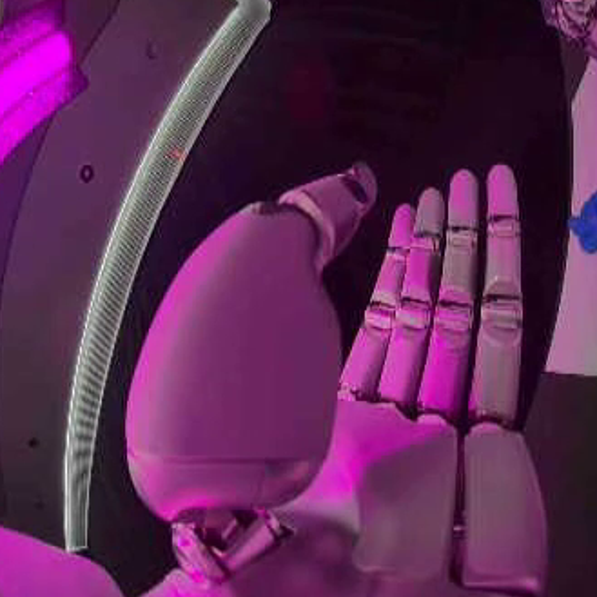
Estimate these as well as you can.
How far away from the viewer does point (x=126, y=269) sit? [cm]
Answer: 144 cm
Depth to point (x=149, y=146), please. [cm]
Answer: 131 cm
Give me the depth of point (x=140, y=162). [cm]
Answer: 131 cm
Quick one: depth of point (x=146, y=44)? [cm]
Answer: 105 cm
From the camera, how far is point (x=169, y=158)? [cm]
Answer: 139 cm
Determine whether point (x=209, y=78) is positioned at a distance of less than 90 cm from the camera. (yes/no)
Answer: no
